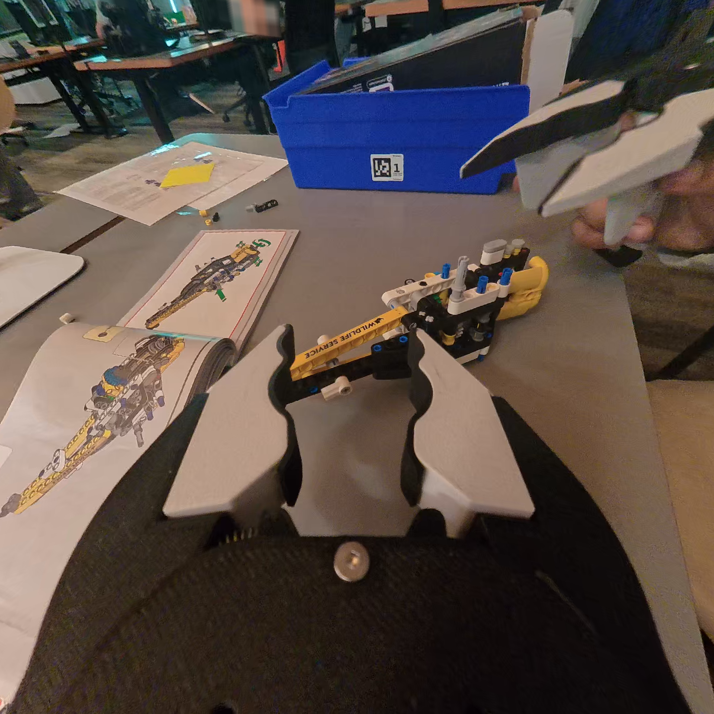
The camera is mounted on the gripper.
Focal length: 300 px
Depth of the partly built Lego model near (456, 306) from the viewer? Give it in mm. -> Approximately 163 mm.
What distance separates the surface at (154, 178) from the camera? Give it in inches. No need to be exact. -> Approximately 19 in.
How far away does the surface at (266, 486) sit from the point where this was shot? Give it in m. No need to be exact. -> Approximately 0.07 m.
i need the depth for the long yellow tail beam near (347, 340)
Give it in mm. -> Approximately 163 mm.
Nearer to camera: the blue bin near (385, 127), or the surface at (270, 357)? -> The surface at (270, 357).
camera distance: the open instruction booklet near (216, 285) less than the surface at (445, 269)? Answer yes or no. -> No.
